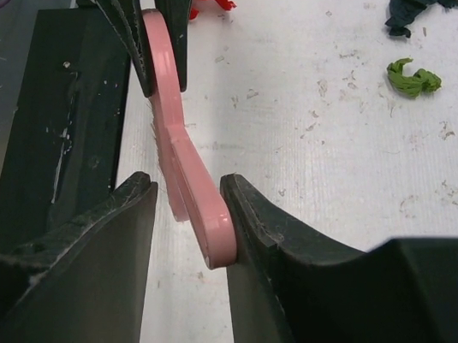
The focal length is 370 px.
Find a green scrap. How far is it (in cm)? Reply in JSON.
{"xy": [424, 82], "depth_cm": 38.4}
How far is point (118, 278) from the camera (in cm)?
8.2
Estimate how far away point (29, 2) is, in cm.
51.0
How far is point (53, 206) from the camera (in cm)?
40.7
